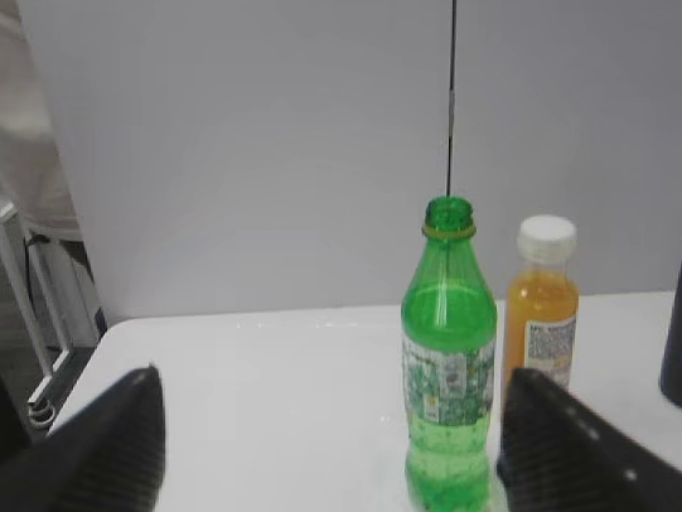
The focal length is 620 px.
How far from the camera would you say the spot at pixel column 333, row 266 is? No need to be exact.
About 68 cm.
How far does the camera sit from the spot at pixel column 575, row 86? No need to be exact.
About 59 cm.
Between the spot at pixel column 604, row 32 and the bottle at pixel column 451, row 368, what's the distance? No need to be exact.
About 36 cm.
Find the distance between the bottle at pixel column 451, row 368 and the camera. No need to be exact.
About 39 cm.
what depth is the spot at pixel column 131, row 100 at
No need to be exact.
About 59 cm.
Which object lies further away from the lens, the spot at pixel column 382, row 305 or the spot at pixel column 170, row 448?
The spot at pixel column 382, row 305.
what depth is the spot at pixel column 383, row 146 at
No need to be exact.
About 61 cm.
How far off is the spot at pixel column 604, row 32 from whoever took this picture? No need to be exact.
About 56 cm.
